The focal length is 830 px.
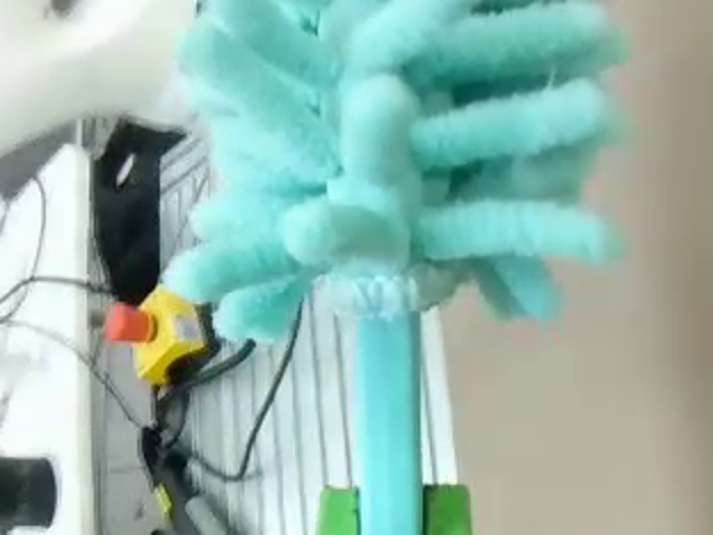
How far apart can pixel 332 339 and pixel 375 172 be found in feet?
1.89

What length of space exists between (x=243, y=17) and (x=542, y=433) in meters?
0.28

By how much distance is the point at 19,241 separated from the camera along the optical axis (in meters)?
0.95

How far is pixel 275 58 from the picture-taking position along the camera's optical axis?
0.366ft

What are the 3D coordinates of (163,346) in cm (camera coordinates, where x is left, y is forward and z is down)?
(18.6, 77.9, 7.5)

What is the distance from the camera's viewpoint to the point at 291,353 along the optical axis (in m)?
0.71

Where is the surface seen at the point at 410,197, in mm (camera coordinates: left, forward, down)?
(-7, 107, -9)

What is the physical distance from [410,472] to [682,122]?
10.38 inches

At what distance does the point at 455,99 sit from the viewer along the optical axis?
10.9cm

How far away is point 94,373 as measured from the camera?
824 millimetres

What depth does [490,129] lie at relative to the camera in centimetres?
10.4

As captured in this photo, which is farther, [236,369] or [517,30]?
[236,369]

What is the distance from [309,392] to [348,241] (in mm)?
593

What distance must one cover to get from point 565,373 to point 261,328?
0.840ft

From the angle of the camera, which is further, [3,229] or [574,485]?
[3,229]

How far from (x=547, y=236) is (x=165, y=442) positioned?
0.77m

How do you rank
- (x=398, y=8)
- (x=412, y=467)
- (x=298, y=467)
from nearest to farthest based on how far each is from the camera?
(x=398, y=8) → (x=412, y=467) → (x=298, y=467)

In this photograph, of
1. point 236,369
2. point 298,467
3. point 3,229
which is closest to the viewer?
point 298,467

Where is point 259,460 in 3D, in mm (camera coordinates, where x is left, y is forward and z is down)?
(87, 715, 171)

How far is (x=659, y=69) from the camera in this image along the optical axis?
0.34 meters

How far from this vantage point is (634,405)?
1.066ft

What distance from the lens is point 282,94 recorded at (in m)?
0.11

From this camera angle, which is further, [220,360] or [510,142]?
[220,360]
